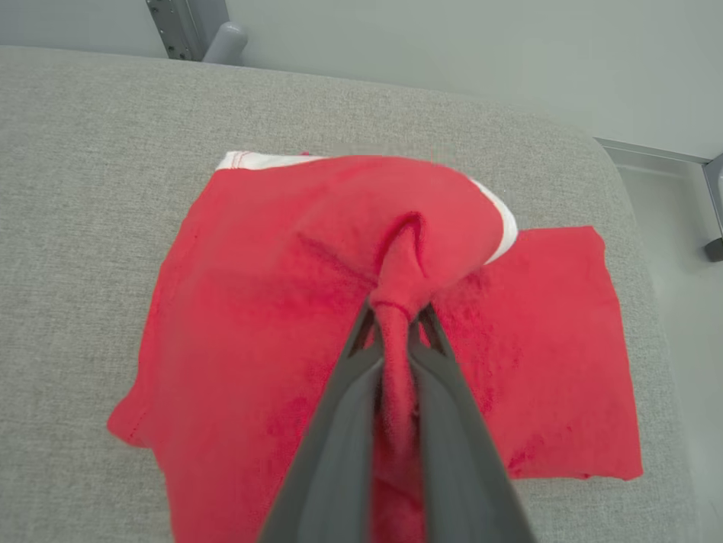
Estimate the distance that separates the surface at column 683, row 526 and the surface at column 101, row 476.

30.3 cm

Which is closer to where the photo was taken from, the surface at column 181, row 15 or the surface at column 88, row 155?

the surface at column 88, row 155

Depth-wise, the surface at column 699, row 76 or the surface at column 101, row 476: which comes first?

the surface at column 101, row 476

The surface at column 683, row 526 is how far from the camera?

19.2 cm

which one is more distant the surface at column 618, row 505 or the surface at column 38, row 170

the surface at column 38, row 170

